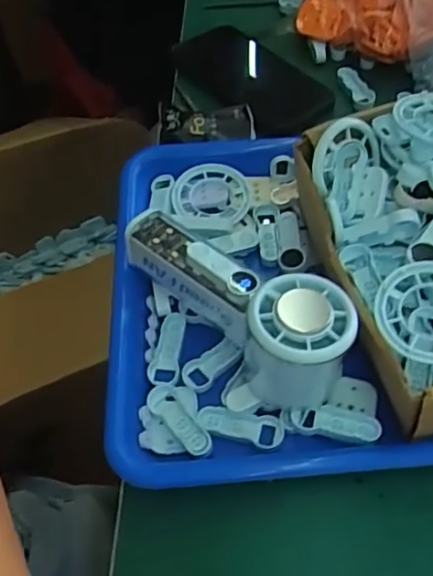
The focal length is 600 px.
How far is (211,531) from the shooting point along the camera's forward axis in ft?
1.09

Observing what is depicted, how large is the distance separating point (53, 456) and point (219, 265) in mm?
300

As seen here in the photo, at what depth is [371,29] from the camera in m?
0.50

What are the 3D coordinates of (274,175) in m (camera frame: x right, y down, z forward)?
(0.044, -0.086, 0.450)

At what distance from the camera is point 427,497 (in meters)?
0.34

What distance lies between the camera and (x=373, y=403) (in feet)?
1.16

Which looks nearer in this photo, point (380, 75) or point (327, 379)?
point (327, 379)

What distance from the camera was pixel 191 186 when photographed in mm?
444

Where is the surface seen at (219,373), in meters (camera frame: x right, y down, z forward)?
(0.002, 0.052, 0.371)

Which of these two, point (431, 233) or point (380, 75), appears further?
point (380, 75)

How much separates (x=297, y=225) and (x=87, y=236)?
57.5 cm

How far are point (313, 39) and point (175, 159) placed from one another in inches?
7.55

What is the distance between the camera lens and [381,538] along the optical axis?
32.8cm

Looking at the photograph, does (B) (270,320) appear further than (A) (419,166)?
No

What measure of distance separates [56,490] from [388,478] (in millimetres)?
282

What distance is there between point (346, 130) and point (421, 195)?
0.06 meters

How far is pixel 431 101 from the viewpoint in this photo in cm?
37.1

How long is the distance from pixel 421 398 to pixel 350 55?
0.35 m

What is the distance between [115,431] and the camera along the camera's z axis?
334 millimetres

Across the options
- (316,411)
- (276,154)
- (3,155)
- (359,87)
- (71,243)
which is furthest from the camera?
(71,243)

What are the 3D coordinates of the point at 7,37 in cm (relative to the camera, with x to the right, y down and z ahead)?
(-47.0, -56.6, 136.7)

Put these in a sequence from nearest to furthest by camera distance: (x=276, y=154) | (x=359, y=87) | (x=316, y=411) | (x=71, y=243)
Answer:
(x=316, y=411), (x=276, y=154), (x=359, y=87), (x=71, y=243)

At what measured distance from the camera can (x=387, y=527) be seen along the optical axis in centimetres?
33.0
